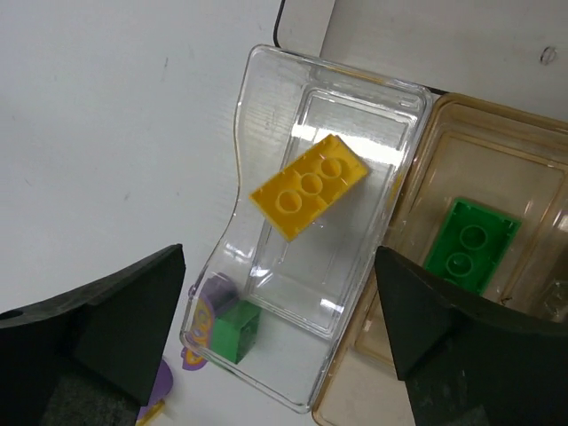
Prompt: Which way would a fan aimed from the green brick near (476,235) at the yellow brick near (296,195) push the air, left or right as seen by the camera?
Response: Left.

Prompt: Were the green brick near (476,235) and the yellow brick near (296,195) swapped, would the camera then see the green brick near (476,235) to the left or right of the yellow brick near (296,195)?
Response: Left.

